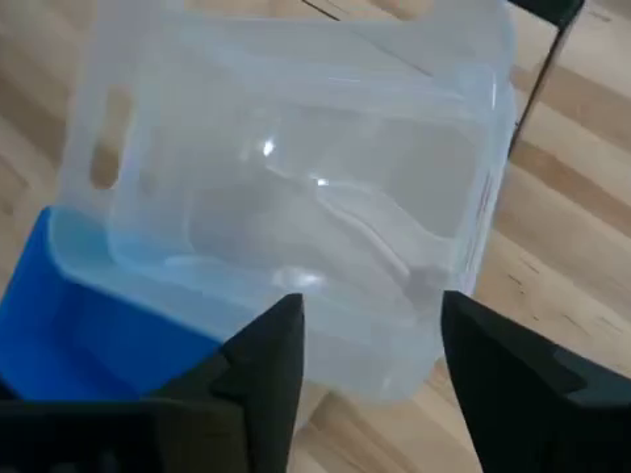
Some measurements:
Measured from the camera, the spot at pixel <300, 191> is three hundred fifteen millimetres away.
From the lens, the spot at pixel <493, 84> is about two hundred eighty-seven millimetres away.
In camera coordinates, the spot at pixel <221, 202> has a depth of three hundred thirty-five millimetres.
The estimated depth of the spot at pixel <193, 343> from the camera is three hundred nineteen millimetres.
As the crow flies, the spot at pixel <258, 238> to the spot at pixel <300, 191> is forty-eight millimetres.
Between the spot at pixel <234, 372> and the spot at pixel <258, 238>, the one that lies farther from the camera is the spot at pixel <258, 238>.
